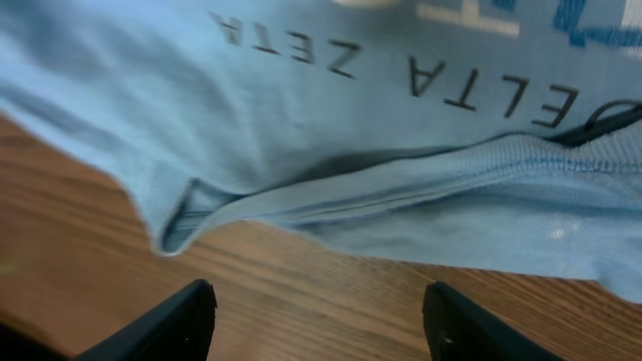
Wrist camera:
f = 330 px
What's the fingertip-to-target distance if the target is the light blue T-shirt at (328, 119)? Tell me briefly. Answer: roughly 3.0 inches
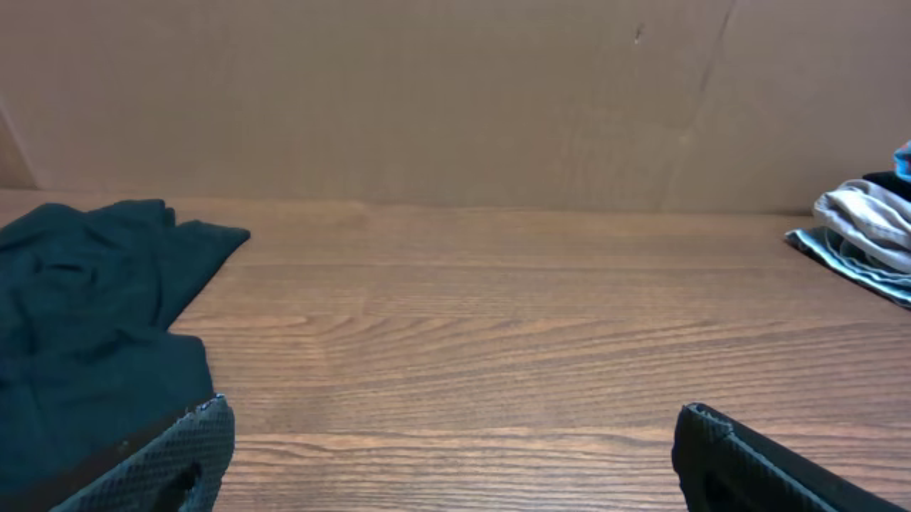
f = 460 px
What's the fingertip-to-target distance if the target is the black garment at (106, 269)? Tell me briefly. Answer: roughly 17.3 inches
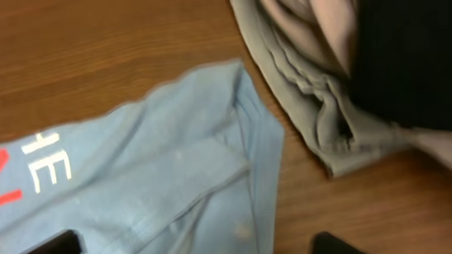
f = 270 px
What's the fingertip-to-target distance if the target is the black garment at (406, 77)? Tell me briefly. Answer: roughly 4.0 inches
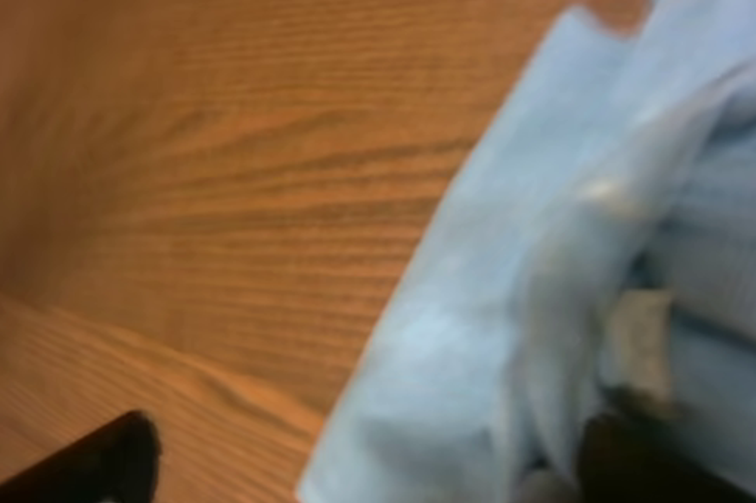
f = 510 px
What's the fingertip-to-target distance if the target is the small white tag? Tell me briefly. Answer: roughly 3.6 inches
